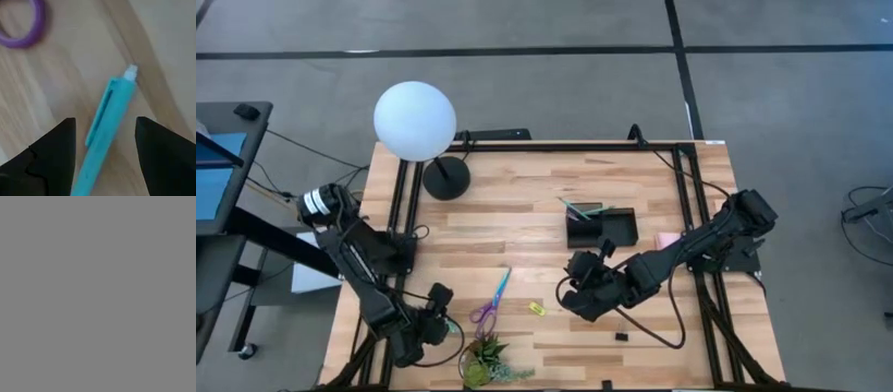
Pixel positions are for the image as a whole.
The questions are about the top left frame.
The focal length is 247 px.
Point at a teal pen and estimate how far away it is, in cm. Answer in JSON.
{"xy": [102, 126], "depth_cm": 12.6}
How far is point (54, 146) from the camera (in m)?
0.076
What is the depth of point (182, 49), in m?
0.119
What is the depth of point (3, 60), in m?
0.142
